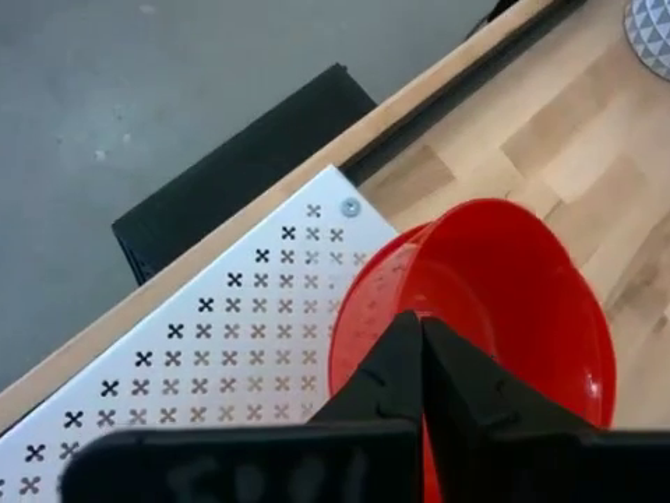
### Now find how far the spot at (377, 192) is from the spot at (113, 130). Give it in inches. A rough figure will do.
41 in

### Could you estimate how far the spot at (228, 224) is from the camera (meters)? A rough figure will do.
0.35 m

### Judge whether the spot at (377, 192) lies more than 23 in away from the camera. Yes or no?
no

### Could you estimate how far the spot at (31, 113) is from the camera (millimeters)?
1186 mm

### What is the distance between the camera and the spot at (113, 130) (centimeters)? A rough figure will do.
121 cm

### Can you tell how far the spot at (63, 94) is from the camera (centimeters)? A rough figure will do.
121 cm

